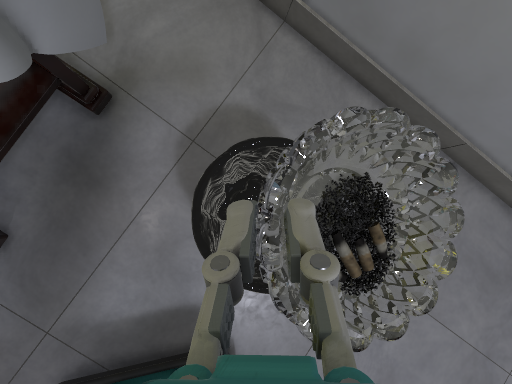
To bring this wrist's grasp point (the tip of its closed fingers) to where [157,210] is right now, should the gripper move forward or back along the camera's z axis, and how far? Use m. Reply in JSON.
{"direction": "forward", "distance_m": 0.614}

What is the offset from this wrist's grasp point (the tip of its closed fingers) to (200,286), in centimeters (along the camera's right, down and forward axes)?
(-15.4, 23.6, 62.7)

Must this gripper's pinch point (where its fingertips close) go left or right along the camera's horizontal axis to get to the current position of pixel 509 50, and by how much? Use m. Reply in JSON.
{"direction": "right", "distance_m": 0.453}

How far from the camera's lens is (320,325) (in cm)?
7.4

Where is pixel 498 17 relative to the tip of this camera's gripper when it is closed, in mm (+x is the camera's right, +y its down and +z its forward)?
(404, -311, 354)

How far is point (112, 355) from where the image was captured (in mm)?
712

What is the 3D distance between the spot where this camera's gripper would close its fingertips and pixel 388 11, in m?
0.667

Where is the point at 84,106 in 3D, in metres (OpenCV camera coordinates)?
(-0.415, -0.207, 0.677)

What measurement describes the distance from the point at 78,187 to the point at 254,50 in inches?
23.26

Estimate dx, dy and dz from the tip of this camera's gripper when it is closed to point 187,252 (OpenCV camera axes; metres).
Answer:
(-0.188, 0.145, 0.623)

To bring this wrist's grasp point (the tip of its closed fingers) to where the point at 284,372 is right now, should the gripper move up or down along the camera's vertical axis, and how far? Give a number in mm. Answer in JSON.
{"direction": "down", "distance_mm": 21}

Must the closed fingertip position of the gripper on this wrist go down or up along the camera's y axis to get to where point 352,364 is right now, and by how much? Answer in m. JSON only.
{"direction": "down", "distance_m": 0.027}

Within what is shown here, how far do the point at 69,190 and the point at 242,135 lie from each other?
463 millimetres

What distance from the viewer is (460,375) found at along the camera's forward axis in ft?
2.787

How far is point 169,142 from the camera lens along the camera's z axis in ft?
2.429

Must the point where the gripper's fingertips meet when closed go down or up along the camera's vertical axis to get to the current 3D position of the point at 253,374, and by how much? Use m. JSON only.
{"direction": "down", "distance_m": 0.021}

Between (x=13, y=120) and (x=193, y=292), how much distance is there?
54.9 centimetres

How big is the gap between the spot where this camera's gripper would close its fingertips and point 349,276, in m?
0.058

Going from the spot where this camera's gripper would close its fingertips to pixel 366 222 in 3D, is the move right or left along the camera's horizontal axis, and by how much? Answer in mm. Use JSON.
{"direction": "right", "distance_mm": 52}

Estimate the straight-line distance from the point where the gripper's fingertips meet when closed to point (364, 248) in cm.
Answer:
5.8
